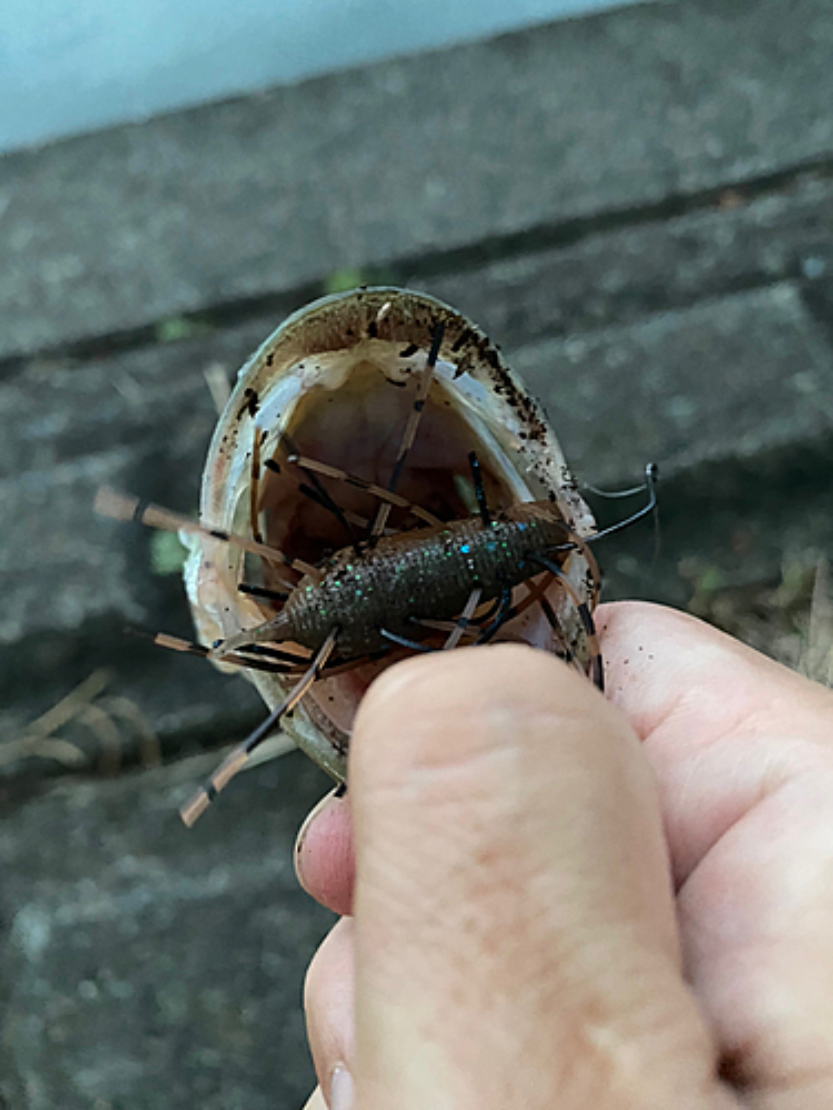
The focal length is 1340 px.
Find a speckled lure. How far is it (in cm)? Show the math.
Position in the image: (376, 516)
Opposite edges: (185, 822), (500, 356)
Apparent size = √((500 − 185)² + (822 − 356)²) = 562 px
Physical size ≈ 4.9 cm
Distance = focal length × physical size ÷ apparent size = 1340 × 4.9 ÷ 562 = 11.7 cm
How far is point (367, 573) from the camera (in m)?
0.106
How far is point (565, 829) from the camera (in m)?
0.087
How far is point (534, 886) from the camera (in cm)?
8.7
